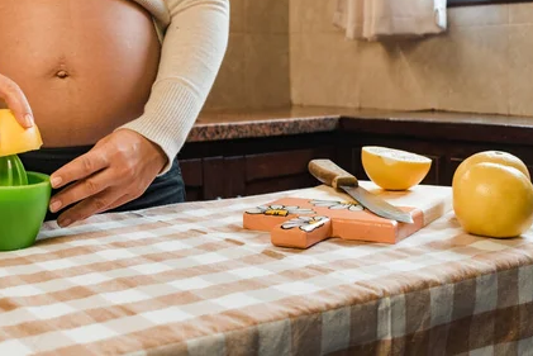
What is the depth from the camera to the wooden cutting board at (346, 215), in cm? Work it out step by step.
Edges: (242, 218), (449, 208)
Real span parallel to the image plane ≈ 22.7 cm
Span in the image = √((449 - 242)² + (218 - 208)²) = 207 px
Focal length ≈ 810 px
Depth = focal length · real span / span in the image = 810 · 22.7 / 207 = 88.8 cm
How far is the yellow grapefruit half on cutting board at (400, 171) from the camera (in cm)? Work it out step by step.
Edges: (361, 156), (430, 169)
Real span parallel to the image plane ≈ 8.9 cm
Span in the image = √((430 - 361)² + (169 - 156)²) = 70 px
Depth = focal length · real span / span in the image = 810 · 8.9 / 70 = 103.0 cm
